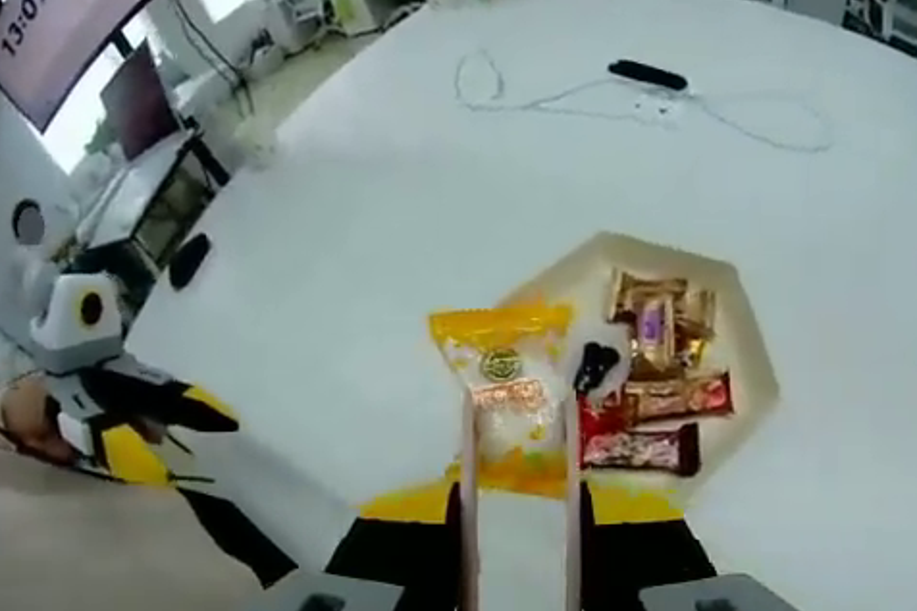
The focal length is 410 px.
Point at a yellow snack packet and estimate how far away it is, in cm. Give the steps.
Pixel: (503, 353)
Edges: (496, 489), (501, 307)
Span in the image = √((501 - 496)² + (489 - 307)²) = 182 px
Real span ≈ 6.5 cm
Distance from the camera = focal length · real span / span in the image = 410 · 6.5 / 182 = 14.6 cm
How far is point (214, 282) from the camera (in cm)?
46.3
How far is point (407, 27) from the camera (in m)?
0.824
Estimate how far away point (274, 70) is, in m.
3.321
